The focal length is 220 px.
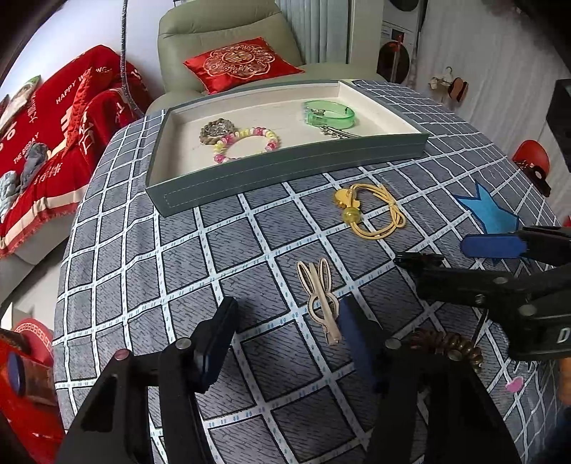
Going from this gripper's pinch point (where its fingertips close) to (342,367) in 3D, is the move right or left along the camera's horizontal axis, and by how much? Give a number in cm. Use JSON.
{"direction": "right", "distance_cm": 3.0}

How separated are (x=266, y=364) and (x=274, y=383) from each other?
0.46 inches

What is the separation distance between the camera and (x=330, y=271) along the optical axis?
13.9cm

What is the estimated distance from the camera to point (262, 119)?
0.258 m

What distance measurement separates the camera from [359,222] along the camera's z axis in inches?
6.38

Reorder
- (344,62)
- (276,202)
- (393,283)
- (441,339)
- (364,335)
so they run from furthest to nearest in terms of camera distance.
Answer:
1. (344,62)
2. (276,202)
3. (393,283)
4. (441,339)
5. (364,335)

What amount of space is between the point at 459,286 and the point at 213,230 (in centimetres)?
16.4

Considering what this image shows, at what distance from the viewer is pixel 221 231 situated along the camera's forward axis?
0.159 meters

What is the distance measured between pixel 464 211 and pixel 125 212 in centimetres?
34.7

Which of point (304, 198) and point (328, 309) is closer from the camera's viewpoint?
point (328, 309)

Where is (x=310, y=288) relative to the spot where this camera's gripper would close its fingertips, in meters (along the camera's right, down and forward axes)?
(0.014, -0.008, 0.002)

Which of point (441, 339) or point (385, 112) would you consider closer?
point (441, 339)

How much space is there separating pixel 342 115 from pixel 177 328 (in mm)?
316

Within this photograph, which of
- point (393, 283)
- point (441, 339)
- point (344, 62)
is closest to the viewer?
point (441, 339)

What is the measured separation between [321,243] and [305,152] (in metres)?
0.076

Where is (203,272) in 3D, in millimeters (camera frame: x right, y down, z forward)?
(-57, 19, 139)

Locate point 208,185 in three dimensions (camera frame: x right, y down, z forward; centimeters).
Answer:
(-6.2, -4.6, 16.1)

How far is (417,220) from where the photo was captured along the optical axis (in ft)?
0.531

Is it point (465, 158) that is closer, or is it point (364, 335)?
point (364, 335)

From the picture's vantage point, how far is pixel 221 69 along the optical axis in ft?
2.131

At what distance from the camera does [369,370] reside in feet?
0.210

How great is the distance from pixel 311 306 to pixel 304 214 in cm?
7.2

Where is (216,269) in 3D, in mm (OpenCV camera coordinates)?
(-48, 17, 140)

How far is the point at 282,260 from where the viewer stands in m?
0.144

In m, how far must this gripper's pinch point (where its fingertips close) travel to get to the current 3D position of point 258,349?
0.034

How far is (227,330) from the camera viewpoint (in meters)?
0.095

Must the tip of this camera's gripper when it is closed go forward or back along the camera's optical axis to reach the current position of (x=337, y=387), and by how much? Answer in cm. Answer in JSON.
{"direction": "back", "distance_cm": 3.2}
